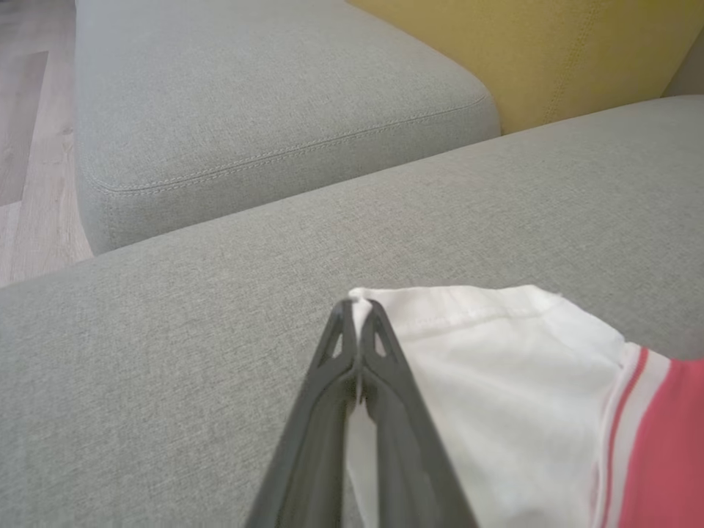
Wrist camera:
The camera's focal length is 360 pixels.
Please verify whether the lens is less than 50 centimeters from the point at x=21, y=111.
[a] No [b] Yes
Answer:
[a]
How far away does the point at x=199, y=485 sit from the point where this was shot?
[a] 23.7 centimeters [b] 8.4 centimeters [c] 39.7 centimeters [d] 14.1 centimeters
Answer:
[d]
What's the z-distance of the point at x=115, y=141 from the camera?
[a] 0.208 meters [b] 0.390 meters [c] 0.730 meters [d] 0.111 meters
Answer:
[b]
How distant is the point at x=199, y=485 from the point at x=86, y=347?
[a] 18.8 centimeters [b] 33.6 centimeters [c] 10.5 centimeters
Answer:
[c]
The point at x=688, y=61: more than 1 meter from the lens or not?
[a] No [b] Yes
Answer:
[a]
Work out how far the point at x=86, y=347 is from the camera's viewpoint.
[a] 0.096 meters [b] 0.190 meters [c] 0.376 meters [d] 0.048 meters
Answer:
[b]
